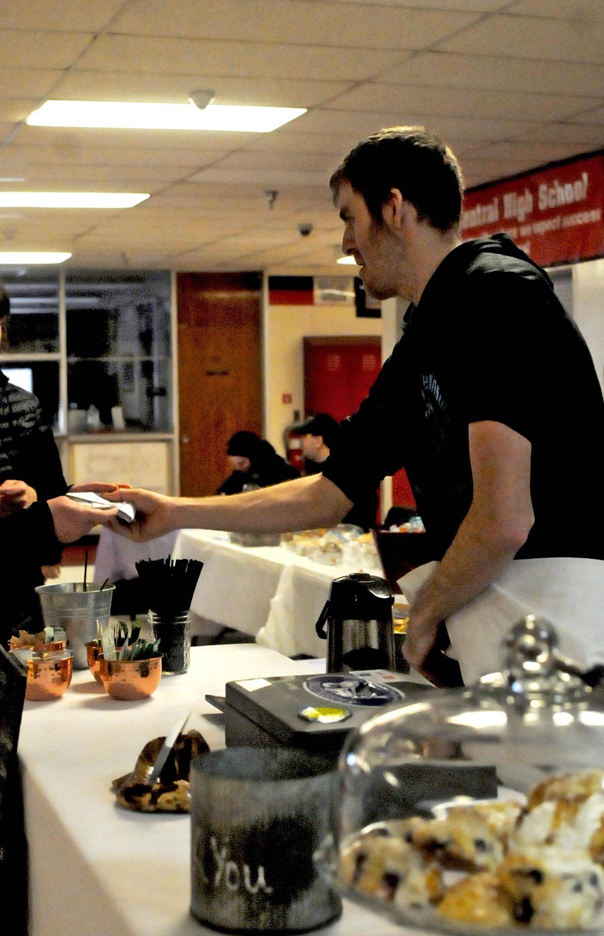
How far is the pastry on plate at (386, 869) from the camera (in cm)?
75.2
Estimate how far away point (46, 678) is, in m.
1.840
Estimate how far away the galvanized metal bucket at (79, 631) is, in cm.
203.5
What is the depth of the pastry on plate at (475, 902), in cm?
70.8
